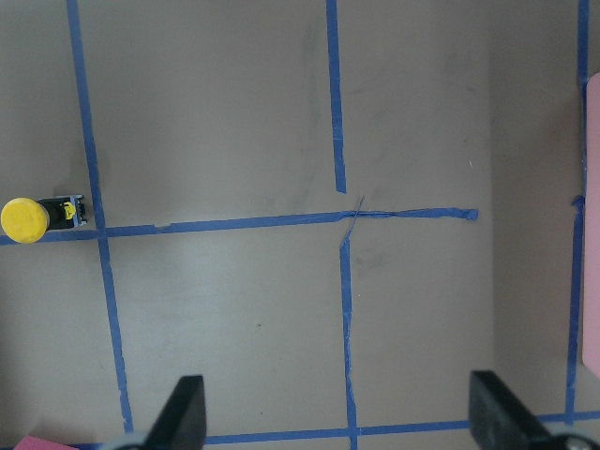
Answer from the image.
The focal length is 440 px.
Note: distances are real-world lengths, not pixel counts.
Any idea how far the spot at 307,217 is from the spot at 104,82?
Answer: 233 millimetres
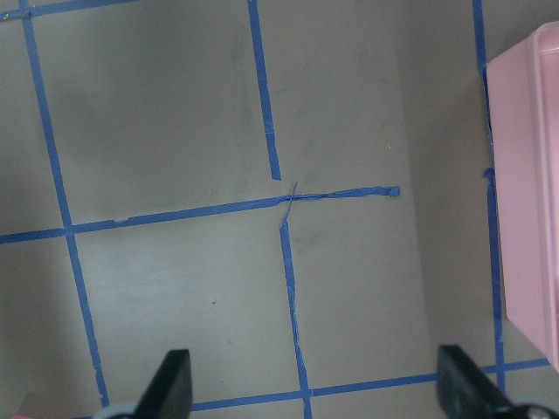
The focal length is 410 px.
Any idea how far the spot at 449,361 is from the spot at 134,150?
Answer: 399 millimetres
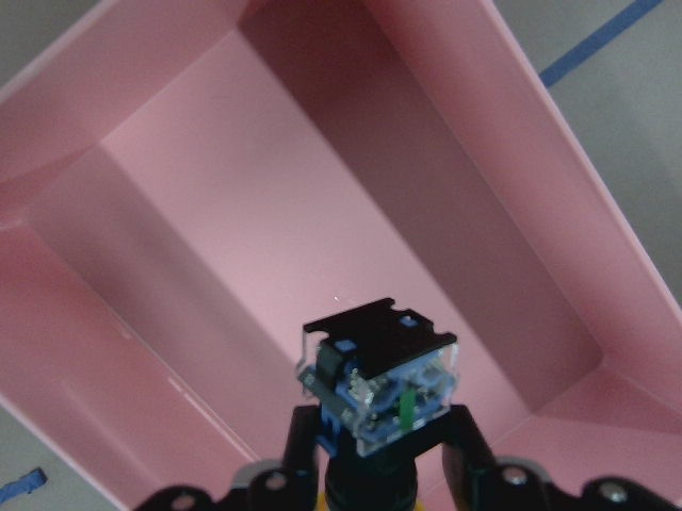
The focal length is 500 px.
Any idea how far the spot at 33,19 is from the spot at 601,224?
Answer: 290 millimetres
